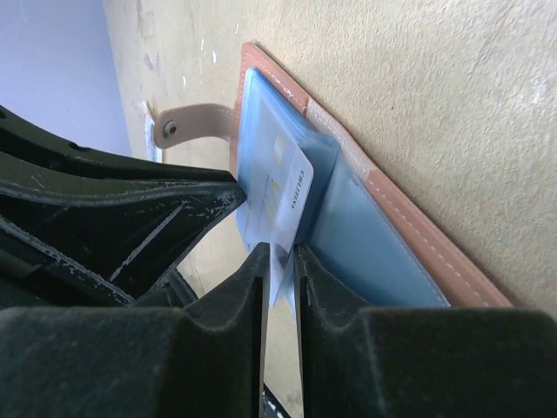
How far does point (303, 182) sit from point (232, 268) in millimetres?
157

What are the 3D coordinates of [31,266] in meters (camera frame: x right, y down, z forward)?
(-0.099, 0.021, 0.132)

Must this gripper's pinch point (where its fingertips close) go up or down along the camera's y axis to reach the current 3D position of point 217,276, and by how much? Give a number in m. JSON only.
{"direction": "down", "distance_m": 0.041}

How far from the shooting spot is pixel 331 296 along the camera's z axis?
0.286 feet

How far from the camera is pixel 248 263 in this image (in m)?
0.116

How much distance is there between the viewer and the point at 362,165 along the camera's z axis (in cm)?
11.1

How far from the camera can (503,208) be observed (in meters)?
0.079

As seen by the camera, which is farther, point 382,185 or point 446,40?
point 382,185

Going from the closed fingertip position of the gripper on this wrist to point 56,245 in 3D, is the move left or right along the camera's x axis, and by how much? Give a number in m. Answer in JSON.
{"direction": "left", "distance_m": 0.089}

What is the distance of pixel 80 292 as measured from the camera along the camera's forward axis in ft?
0.487

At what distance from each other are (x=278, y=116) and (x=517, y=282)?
0.097 meters

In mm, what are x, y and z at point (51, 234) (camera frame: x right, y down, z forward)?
(-91, 8, 132)

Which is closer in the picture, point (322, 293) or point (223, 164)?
point (322, 293)

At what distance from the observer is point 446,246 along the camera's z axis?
0.298 feet

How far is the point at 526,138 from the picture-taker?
72mm

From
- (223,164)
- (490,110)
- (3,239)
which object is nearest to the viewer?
(490,110)

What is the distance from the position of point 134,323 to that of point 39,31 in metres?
0.722

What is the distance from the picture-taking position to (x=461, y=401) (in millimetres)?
29

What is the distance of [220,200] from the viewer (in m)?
0.178

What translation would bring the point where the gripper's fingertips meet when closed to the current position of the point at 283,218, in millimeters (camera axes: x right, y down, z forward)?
(1, -14, -3)

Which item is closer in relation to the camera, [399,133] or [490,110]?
[490,110]

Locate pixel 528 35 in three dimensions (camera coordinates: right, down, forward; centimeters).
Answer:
(4.9, -3.6, 6.8)

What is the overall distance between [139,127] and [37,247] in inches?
15.90

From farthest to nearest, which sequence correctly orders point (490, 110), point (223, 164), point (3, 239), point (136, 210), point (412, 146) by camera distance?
1. point (223, 164)
2. point (136, 210)
3. point (3, 239)
4. point (412, 146)
5. point (490, 110)

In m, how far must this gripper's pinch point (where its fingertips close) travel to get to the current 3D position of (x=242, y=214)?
0.053

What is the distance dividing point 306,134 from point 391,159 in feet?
0.107

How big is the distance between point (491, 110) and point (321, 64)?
65mm
